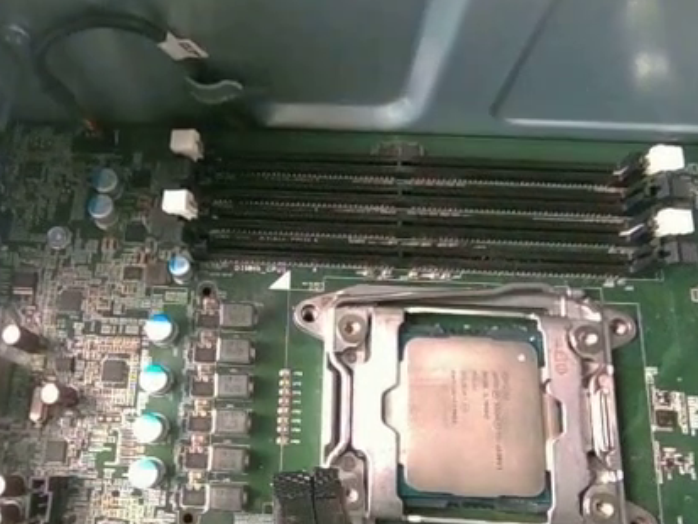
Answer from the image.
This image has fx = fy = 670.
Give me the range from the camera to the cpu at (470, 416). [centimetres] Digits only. 19.5
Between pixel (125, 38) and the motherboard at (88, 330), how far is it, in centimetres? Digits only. 8.9
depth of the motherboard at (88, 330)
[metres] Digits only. 0.201
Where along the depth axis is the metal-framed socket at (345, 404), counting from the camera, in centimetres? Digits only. 19.6
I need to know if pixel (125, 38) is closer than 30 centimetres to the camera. Yes
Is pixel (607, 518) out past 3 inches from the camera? Yes
